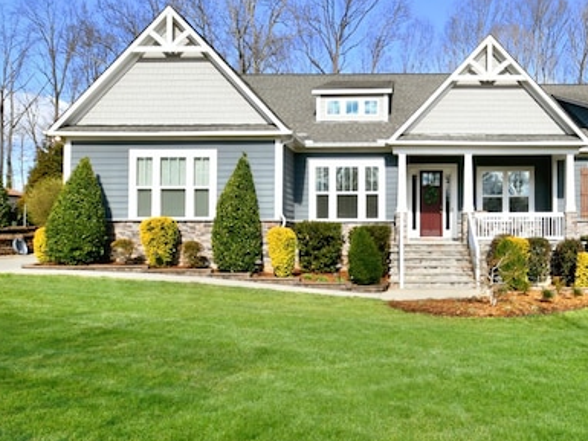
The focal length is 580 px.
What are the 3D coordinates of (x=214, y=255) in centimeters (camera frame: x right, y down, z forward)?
(-204, 90, 1572)

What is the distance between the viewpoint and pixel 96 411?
18.3ft

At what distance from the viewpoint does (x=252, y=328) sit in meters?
9.23

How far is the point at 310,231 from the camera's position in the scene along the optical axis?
15877 millimetres

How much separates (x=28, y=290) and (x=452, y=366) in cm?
893

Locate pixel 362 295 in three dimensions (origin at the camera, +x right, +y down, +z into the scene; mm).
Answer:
(1645, 1764, 13736)

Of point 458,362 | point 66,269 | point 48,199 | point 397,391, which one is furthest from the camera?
point 48,199

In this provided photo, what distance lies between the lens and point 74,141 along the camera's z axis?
56.4 ft

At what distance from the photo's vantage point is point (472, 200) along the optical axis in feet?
55.5

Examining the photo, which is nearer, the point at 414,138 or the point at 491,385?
the point at 491,385

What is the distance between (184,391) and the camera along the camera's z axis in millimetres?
6112

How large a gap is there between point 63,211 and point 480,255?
36.4ft

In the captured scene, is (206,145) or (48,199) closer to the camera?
(206,145)

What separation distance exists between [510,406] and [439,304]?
21.4ft

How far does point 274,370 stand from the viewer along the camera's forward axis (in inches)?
271

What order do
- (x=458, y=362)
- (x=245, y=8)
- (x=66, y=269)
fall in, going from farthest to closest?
(x=245, y=8), (x=66, y=269), (x=458, y=362)

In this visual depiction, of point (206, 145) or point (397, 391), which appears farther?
point (206, 145)

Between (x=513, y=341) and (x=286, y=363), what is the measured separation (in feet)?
11.7

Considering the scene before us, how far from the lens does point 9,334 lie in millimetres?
8603

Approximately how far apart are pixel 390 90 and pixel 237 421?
1457 cm

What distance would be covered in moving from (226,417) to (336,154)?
43.2 ft

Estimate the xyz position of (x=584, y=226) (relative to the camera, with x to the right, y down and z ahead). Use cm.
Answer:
(890, 22, 1683)

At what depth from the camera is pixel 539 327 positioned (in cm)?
959
